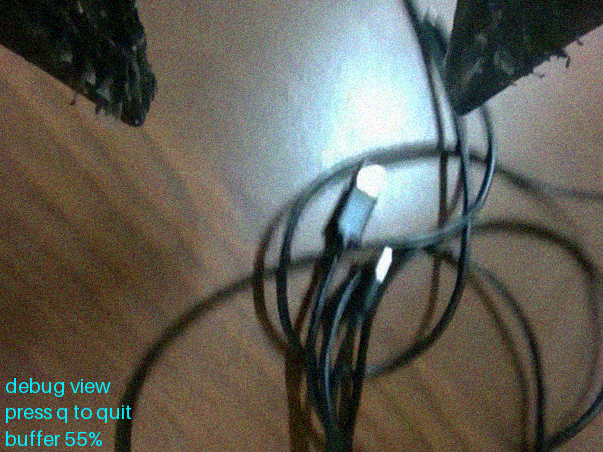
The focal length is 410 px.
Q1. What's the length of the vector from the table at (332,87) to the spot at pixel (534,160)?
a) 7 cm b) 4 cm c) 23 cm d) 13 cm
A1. d

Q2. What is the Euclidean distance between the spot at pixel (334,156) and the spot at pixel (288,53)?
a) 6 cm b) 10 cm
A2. a

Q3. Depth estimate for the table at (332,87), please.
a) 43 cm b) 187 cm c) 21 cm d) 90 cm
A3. c

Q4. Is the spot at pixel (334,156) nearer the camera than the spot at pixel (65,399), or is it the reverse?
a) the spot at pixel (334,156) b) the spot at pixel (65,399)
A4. b

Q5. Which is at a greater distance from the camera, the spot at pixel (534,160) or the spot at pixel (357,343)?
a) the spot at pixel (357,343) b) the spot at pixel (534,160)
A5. b

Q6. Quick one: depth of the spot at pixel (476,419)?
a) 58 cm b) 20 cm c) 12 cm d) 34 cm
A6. b

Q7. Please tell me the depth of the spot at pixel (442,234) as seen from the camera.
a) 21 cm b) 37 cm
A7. a

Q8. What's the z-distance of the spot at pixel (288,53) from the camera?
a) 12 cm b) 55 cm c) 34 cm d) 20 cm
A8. d

